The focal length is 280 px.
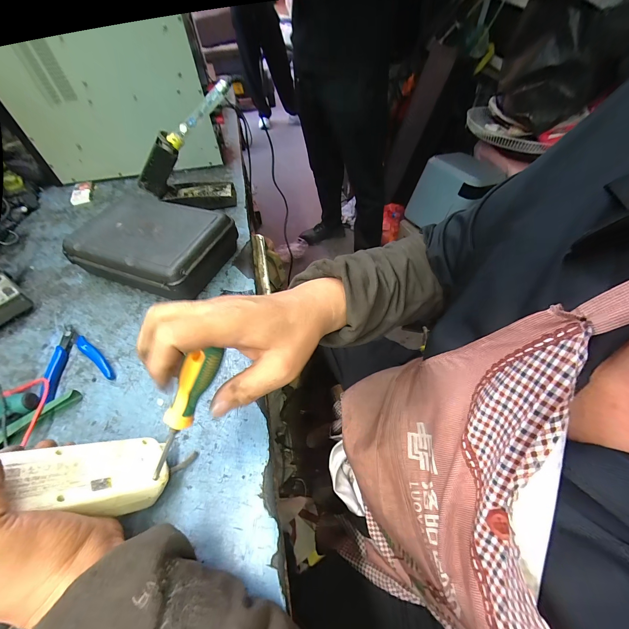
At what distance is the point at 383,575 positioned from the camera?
420 mm

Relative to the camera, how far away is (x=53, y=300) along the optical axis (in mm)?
460

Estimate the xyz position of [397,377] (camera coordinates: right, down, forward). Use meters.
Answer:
(0.119, 0.090, 0.408)

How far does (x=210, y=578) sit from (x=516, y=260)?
0.342m

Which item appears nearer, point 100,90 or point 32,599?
point 32,599

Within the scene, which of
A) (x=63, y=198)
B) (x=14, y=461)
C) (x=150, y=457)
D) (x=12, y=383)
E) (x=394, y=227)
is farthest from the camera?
(x=394, y=227)

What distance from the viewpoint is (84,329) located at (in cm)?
41.6

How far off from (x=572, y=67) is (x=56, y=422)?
67.04 inches

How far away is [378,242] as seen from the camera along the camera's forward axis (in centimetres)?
179.7

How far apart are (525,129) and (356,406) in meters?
1.371

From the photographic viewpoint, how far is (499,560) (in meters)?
0.180

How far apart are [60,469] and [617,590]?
0.355 meters

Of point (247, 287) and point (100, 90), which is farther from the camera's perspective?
point (100, 90)

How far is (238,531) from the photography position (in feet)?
0.863

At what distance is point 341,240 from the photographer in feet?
6.315

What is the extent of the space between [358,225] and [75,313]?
1.392m

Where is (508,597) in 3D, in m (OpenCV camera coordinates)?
(0.117, 0.170, 0.171)

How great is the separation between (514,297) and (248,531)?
12.06 inches

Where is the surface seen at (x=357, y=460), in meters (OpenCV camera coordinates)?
(0.054, 0.183, 0.356)

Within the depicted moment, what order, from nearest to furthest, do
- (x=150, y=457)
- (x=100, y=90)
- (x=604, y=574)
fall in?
1. (x=604, y=574)
2. (x=150, y=457)
3. (x=100, y=90)

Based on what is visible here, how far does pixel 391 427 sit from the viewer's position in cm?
34.0

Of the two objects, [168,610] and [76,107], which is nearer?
[168,610]

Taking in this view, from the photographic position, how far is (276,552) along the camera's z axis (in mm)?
253
